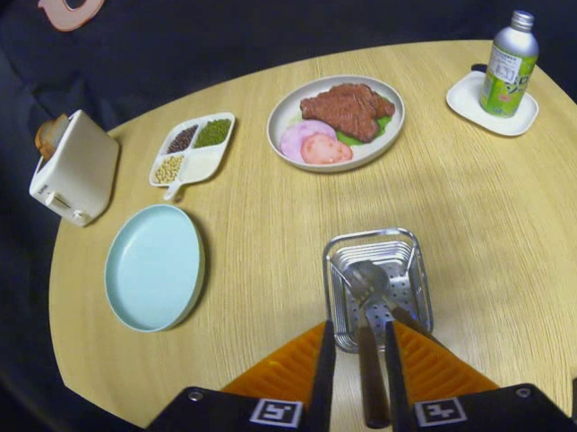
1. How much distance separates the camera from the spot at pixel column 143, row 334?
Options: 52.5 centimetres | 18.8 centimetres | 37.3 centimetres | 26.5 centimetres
37.3 centimetres
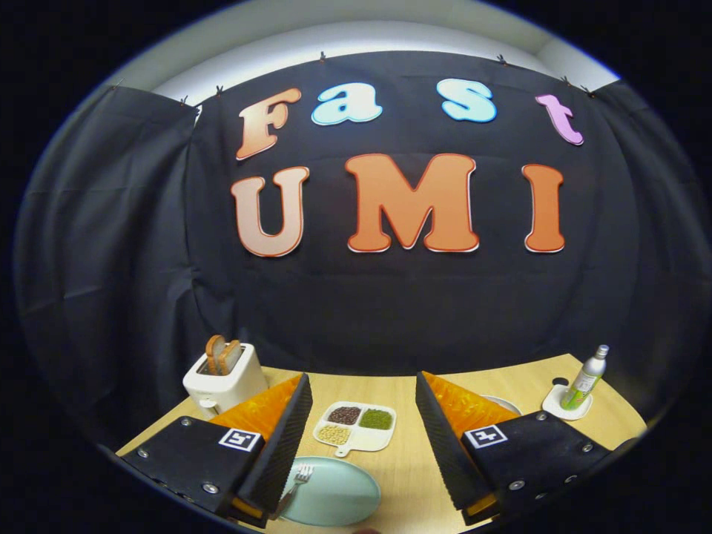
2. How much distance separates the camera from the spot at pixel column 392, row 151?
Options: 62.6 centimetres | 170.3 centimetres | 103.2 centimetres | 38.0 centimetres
62.6 centimetres
